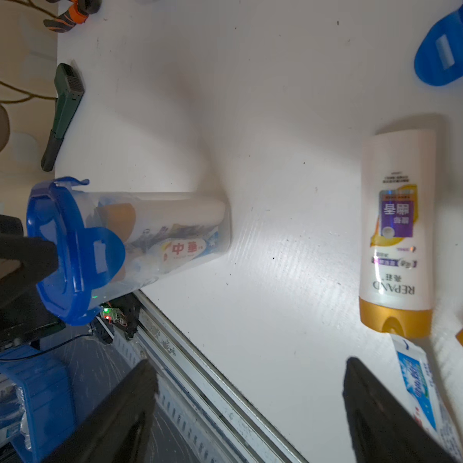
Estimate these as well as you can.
To face the blue lid near 54,222 head-on, the hand should translate 111 mm to the left and 23 mm up.
Seen from the gripper's frame, the fingertips reach the toothpaste tube near 425,407 by moving 114 mm to the right, 82 mm down and 38 mm forward.
The blue lid near 54,222 sits 149 mm from the camera.
To center on the bottle near 397,291, the arm must translate right.
